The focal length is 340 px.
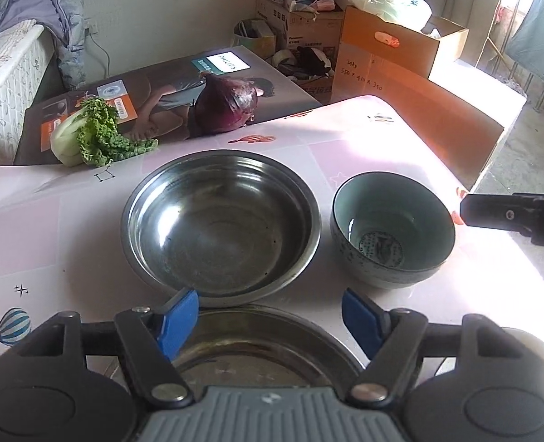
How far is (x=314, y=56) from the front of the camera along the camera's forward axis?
4.391ft

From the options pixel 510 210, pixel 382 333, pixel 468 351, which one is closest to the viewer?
pixel 468 351

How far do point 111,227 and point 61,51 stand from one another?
1.315 m

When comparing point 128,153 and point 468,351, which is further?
point 128,153

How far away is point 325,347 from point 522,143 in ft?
5.873

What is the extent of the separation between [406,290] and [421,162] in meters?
0.204

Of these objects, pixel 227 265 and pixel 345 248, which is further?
pixel 227 265

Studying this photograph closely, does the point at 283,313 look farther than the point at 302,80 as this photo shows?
No

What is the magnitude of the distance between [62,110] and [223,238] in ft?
1.617

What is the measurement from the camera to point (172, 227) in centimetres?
30.8

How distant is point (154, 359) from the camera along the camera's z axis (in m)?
0.072

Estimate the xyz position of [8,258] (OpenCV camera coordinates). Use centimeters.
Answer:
(-28.4, 4.2, 28.2)

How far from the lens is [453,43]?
78.8cm

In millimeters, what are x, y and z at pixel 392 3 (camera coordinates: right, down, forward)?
(317, -566, 713)

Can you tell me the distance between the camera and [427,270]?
242mm

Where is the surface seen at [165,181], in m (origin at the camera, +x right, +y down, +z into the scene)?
(-0.100, -0.037, 0.306)

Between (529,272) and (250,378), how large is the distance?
0.331 m

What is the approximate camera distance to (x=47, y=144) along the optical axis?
480 millimetres

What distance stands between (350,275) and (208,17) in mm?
1622

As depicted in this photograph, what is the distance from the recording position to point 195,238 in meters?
0.310

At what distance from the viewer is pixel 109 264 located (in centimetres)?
29.1

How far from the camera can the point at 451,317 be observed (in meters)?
0.274

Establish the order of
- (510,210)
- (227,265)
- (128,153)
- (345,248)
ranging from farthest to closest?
(128,153) → (227,265) → (345,248) → (510,210)
